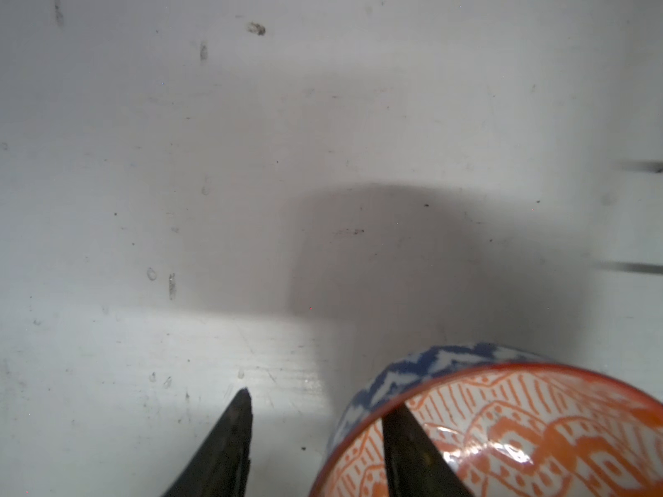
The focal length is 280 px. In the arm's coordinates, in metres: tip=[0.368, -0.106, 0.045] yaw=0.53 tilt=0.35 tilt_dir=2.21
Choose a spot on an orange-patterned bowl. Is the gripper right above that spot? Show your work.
Orange-patterned bowl: at (520, 434)
Spot straight below the gripper: (313, 350)
Gap right in the image ≈ 0.085 m
Gap up in the image ≈ -0.025 m
Image right, in the arm's axes = (cos(yaw), sin(yaw)) = (cos(0.53), sin(0.53)) = (0.863, 0.506)
Image up, in the arm's axes = (-sin(yaw), cos(yaw)) = (-0.506, 0.863)
Move = gap right × image right + gap up × image up = 0.085 × (0.863, 0.506) + (-0.025) × (-0.506, 0.863) = (0.086, 0.021) m
Target = tip + move = (0.368, -0.106) + (0.086, 0.021) = (0.454, -0.085) m
Length of the move = √(0.086² + 0.021²) = 0.089 m
Lined up (within 0.02 m)? 0.089 ≥ 0.02, so no
